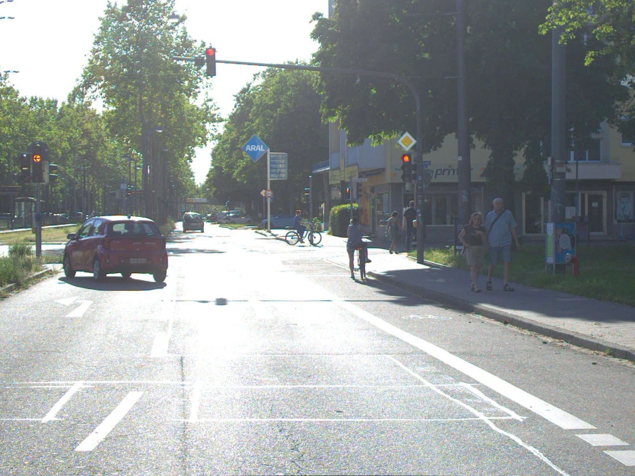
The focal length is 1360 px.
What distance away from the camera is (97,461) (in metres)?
8.16

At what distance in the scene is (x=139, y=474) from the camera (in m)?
7.78

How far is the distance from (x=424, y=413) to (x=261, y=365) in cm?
370

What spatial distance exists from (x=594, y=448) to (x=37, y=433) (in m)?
3.69

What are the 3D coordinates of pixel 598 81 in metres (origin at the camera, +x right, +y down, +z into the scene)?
(8.18, -4.53, 39.45)

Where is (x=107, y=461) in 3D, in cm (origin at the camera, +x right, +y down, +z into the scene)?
(-125, 132, 811)

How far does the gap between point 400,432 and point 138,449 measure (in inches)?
74.0

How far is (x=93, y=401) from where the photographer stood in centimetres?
1083

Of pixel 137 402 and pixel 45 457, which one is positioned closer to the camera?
pixel 45 457

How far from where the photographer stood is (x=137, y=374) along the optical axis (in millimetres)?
12627

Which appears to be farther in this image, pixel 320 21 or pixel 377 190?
pixel 377 190

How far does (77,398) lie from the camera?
10976 millimetres

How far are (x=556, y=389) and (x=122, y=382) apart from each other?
3828 mm

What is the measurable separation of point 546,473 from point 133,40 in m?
70.0

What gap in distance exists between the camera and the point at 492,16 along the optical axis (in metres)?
38.2

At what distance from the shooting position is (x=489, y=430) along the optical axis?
31.4ft

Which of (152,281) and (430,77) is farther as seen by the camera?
(430,77)

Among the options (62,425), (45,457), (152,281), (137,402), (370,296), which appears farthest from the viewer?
(152,281)

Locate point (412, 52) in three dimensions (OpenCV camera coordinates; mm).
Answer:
(2782, -5399, 39735)

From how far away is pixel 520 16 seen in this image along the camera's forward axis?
1597 inches

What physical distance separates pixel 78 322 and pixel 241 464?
11.5 meters

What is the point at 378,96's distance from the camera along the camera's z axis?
4072cm

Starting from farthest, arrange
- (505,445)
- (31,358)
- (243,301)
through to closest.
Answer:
(243,301)
(31,358)
(505,445)
